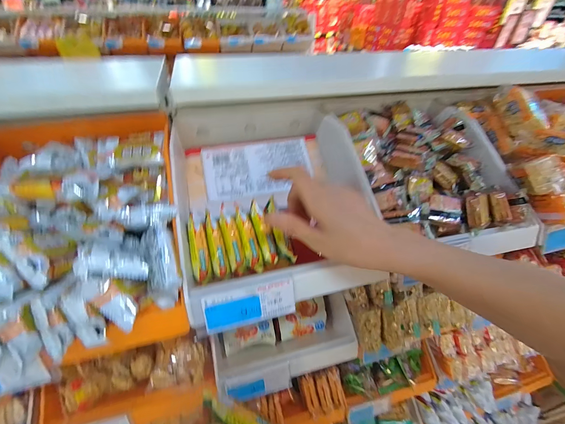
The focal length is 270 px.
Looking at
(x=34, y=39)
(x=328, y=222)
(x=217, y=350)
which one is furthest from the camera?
(x=34, y=39)

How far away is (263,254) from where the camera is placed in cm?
31.1

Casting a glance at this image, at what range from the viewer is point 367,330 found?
391 mm

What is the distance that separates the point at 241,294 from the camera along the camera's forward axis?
26.2 centimetres

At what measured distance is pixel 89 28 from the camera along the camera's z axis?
1519 millimetres

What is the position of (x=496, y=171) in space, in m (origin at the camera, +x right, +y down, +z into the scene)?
(0.296, -0.056, 0.371)

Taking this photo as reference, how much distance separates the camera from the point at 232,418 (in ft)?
0.741

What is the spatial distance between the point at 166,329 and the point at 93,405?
0.236m

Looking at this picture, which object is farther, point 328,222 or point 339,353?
point 339,353

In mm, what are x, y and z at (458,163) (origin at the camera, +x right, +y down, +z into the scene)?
(245, -67, 373)

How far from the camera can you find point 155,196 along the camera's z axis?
1.091ft

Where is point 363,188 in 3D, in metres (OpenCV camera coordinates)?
(0.098, -0.028, 0.326)

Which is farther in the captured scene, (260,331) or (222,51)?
(222,51)

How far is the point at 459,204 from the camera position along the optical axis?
1.086 feet

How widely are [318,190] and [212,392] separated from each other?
321 mm

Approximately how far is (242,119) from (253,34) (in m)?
1.712

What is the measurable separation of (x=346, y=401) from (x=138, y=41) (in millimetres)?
2014

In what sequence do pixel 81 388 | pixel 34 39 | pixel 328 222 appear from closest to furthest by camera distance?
pixel 328 222 < pixel 81 388 < pixel 34 39

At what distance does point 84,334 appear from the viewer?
211 millimetres

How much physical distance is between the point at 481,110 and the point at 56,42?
6.499ft

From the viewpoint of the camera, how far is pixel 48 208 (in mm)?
295

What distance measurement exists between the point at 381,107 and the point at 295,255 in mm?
291

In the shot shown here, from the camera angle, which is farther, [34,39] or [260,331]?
[34,39]
